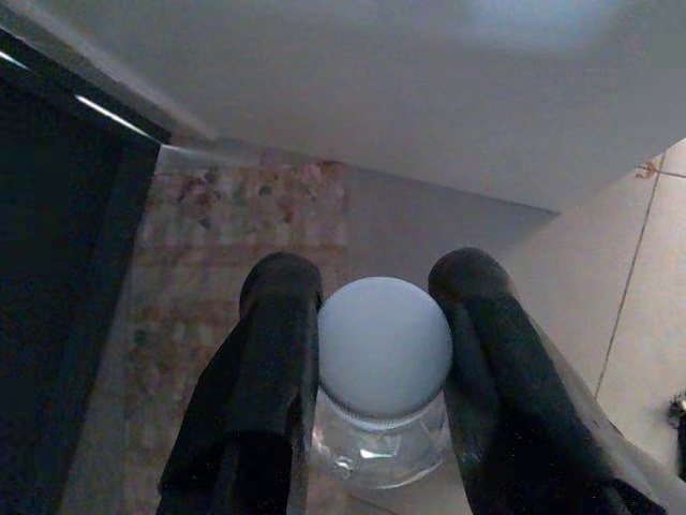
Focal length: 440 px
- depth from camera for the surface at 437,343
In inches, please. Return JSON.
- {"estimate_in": 3.1}
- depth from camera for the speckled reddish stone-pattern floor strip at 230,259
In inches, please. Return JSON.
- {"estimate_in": 28.7}
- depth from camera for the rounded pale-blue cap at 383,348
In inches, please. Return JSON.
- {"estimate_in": 3.1}
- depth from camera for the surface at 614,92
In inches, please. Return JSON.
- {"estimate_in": 11.0}
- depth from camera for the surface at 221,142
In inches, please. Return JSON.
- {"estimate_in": 29.7}
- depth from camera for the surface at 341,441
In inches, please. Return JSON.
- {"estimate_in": 3.6}
